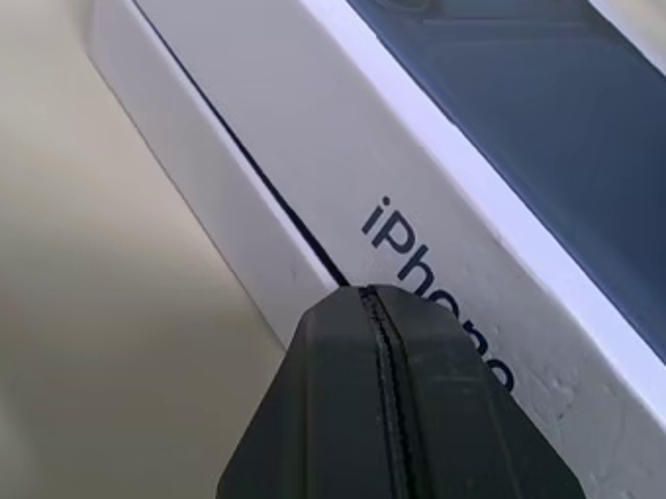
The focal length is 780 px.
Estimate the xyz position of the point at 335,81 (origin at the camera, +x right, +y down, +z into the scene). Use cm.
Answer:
(0.0, -2.1, 9.9)

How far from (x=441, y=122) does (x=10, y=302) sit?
66 millimetres

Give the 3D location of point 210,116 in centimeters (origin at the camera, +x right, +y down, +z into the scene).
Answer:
(-1.9, -2.0, 11.9)

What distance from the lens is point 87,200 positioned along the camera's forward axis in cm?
12.6

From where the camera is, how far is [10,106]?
0.132 meters

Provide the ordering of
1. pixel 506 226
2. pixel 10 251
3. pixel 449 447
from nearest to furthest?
pixel 449 447, pixel 506 226, pixel 10 251

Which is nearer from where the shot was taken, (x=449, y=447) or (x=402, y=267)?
(x=449, y=447)

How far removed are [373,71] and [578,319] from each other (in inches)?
1.52

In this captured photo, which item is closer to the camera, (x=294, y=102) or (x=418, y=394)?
(x=418, y=394)

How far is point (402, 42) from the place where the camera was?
0.105 metres

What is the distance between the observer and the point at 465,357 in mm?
81

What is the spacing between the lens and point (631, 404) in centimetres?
8.1

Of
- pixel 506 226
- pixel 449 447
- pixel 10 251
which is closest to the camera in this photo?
pixel 449 447

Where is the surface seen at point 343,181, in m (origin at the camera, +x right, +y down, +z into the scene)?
(0.001, -0.009, 0.102)

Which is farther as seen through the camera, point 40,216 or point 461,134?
point 40,216

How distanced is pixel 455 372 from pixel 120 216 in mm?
70

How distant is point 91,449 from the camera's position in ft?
0.337

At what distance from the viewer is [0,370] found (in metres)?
0.104

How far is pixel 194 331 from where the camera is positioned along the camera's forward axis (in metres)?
0.120

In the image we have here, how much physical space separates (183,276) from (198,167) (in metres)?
0.018

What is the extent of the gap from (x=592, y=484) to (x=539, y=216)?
0.031 meters

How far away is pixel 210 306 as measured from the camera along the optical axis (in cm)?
12.3

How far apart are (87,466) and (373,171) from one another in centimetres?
5.4
